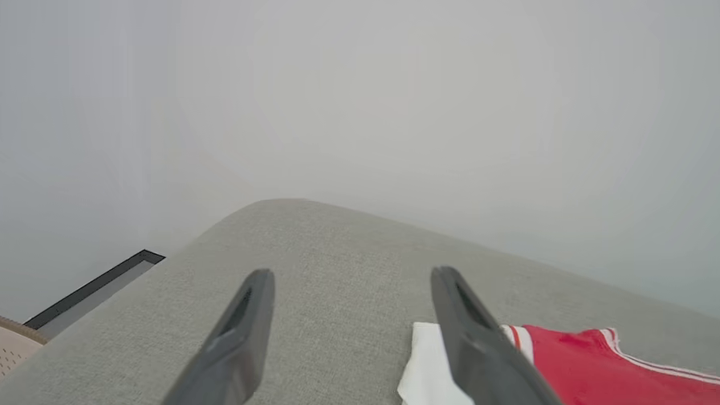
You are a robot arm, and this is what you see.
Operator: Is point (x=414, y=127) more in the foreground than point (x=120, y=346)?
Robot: Nope.
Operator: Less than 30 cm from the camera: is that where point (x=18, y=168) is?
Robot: Nope.
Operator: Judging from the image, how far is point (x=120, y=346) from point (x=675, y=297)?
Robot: Approximately 75.6 cm.
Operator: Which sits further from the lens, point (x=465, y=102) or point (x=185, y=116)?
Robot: Point (x=185, y=116).
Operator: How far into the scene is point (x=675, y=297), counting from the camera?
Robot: Approximately 61.4 cm.
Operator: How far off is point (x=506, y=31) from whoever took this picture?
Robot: Approximately 53.4 cm.
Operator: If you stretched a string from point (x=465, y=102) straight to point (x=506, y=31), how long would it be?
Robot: Approximately 10.3 cm.
